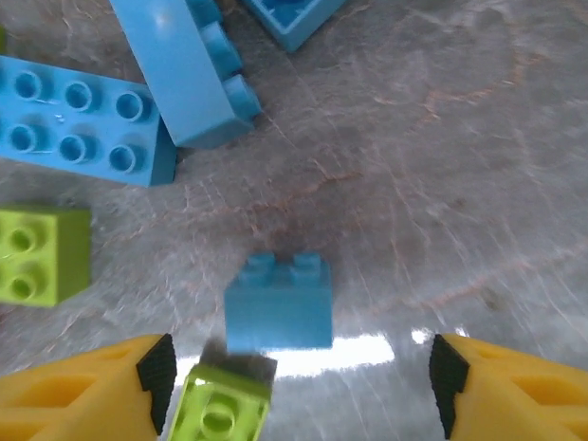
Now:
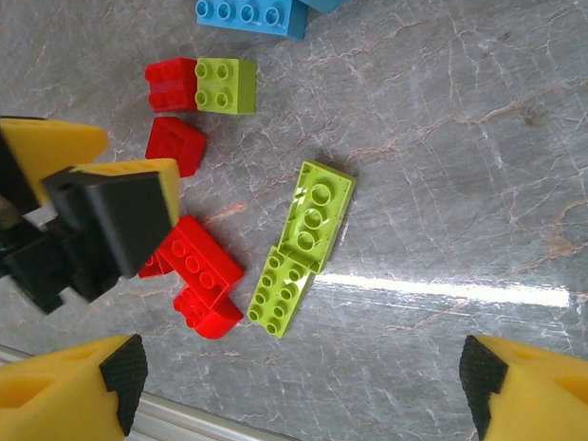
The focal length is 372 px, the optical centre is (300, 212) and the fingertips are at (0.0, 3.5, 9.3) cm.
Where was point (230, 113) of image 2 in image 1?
[43, 303]
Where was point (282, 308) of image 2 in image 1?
out of view
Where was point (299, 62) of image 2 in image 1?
[167, 214]
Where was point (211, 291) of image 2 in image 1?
out of view
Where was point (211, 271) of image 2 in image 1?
out of view
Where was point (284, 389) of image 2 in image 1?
out of view
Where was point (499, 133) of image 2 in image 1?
[458, 319]
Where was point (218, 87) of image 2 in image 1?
[14, 261]
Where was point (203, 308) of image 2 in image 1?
out of view
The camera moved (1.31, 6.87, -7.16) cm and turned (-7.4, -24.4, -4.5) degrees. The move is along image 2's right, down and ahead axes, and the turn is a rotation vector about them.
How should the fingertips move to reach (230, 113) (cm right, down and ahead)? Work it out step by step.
In image 1: (43, 303)
Lens distortion: small
Without the rotation = (43, 303) rotated by (7.4, 24.4, 4.5) degrees = (232, 231)
Shift in y = 231 - 113 = 118 px
Pixels from centre = 231 - 212 = 19 px
Depth = (focal length · move down - pixels from centre · move ahead) / shift = (372 · 6.87 - 19 · (-7.16)) / 118 = (2555.64 - (-136.04)) / 118 = 2691.68 / 118 = 22.8 cm
Right of the camera = (x - centre x) · depth / focal length = (230 - 300) · 22.8 / 372 = -4.3 cm
Down from the camera = (y - centre y) · depth / focal length = (113 - 212) · 22.8 / 372 = -6.1 cm
From the fingertips = (right, down, depth) - fingertips = (-4.3, -6.1, 22.8) - (0.0, 3.5, 9.3) = (-4.3, -9.6, 13.5) cm
Between the fingers? no
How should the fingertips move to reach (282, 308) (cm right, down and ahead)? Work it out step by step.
In image 1: out of view, so can't triangulate
Estimated depth ≈ 24.9 cm
Right of the camera = (x - centre x) · depth / focal length = (282 - 300) · 24.9 / 372 = -1.2 cm
Down from the camera = (y - centre y) · depth / focal length = (308 - 212) · 24.9 / 372 = 6.4 cm
From the fingertips = (right, down, depth) - fingertips = (-1.2, 6.4, 24.9) - (0.0, 3.5, 9.3) = (-1.2, 2.9, 15.6) cm
Between the fingers? no
